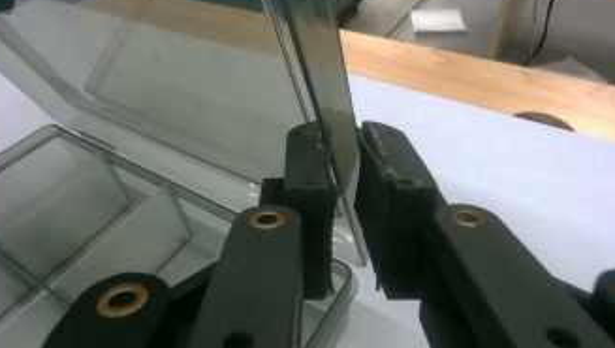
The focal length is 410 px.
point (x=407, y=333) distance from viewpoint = 18 cm
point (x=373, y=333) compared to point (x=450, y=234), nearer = point (x=450, y=234)
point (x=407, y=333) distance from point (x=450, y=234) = 12 cm
